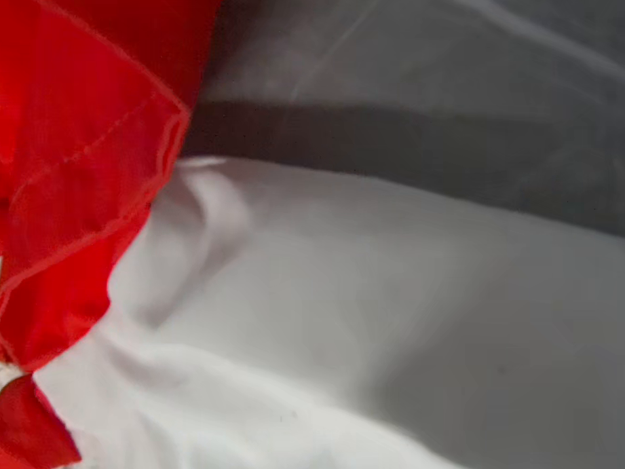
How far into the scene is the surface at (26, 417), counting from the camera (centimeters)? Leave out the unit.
14.6
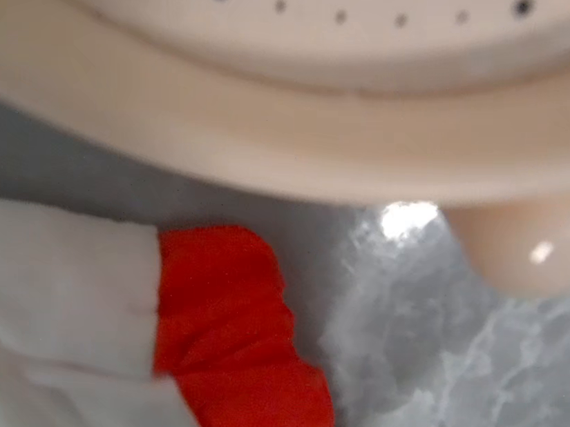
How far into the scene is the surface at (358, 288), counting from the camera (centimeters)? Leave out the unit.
8.8
